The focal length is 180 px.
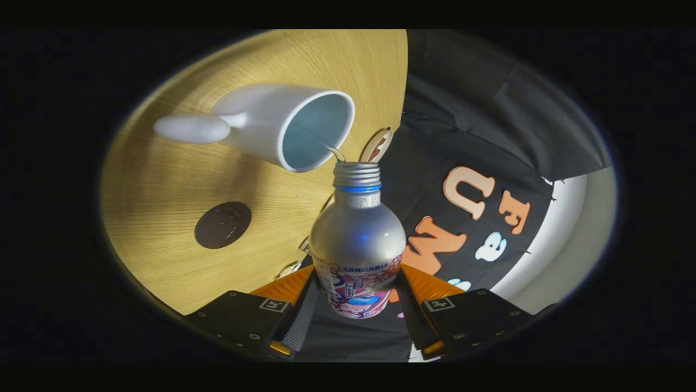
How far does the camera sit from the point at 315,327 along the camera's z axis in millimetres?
747

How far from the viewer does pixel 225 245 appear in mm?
233

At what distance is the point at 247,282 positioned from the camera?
0.350m

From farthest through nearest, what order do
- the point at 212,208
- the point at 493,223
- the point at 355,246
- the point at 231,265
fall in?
the point at 493,223 > the point at 231,265 > the point at 212,208 > the point at 355,246

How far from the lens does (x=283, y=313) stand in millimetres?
62

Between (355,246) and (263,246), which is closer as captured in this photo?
(355,246)

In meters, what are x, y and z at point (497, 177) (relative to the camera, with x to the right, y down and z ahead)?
(0.813, -0.141, 0.719)

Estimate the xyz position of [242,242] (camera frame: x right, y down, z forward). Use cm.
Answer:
(-21.3, 9.6, 27.9)

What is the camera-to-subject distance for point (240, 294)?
69 mm

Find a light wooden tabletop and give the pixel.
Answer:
[163,190]

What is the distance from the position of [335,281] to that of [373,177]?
8.4 cm

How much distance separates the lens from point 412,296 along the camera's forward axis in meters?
0.088

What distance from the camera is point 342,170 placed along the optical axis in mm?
101

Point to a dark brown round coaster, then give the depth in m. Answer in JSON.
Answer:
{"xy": [223, 225], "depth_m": 0.213}

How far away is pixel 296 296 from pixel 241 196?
0.207m

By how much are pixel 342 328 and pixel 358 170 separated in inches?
43.17

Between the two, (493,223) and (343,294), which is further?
(493,223)

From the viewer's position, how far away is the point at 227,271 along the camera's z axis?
25.9cm

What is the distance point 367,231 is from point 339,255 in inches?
0.92

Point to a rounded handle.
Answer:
(192, 129)
